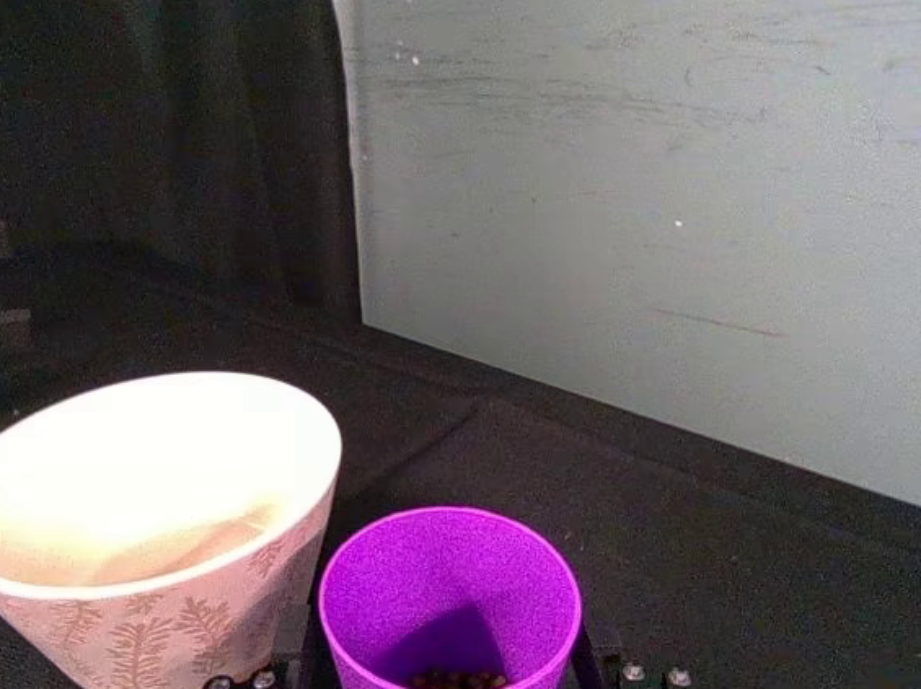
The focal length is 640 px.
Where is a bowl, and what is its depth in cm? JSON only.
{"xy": [139, 647], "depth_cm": 18.6}
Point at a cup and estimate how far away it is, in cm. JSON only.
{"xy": [449, 624], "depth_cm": 16.9}
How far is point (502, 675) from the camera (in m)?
0.168
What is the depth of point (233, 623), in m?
0.196
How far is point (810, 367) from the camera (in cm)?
58.0
